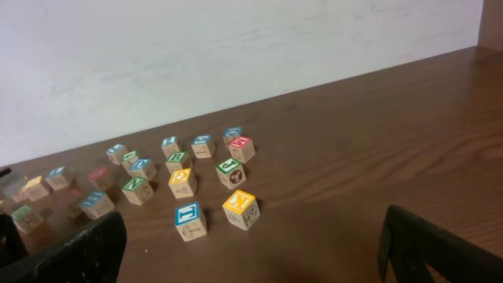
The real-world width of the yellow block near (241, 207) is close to 4 centimeters.
